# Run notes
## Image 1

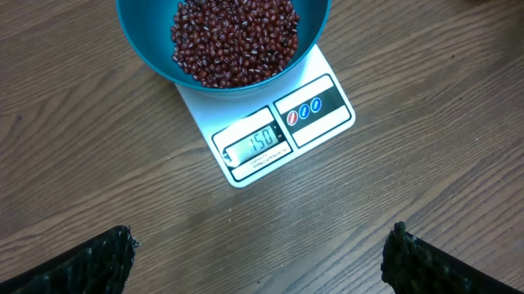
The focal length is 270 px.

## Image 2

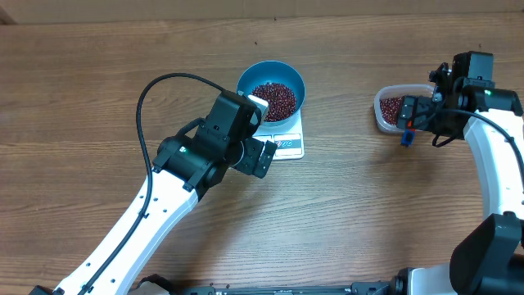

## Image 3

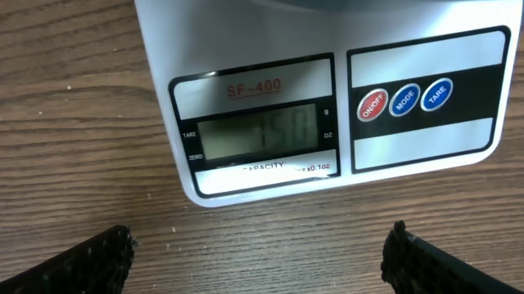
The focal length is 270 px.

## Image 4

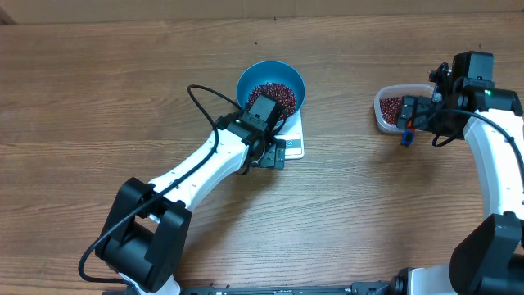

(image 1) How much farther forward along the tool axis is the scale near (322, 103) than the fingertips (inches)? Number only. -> 7.9
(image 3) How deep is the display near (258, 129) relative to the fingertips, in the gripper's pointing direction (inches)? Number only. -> 1.4
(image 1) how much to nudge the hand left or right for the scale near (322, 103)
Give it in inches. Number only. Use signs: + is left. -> -2.5
